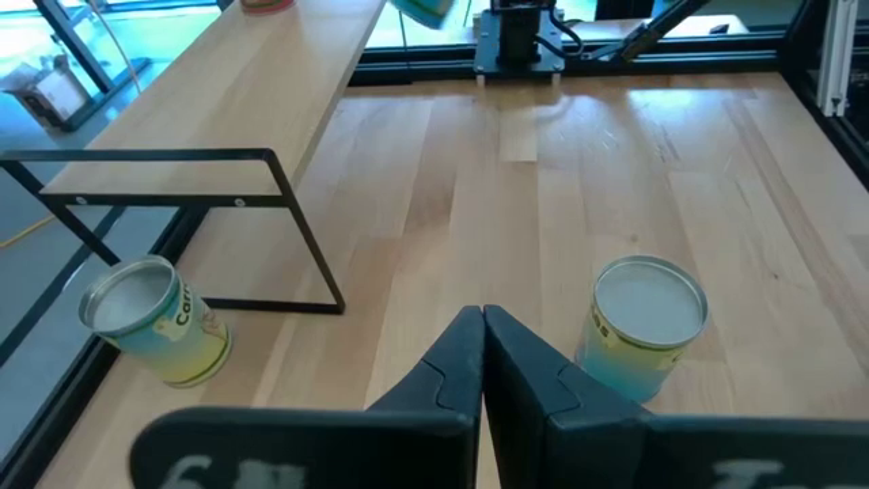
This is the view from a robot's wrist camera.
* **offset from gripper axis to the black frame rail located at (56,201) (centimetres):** 29.9 to the left; 2.3 down
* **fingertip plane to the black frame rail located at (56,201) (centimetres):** 22.2
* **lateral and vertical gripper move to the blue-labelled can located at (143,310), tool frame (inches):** 9.0 to the left; 3.8 down
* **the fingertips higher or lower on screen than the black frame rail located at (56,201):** lower
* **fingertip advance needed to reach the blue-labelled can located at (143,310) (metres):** 0.191
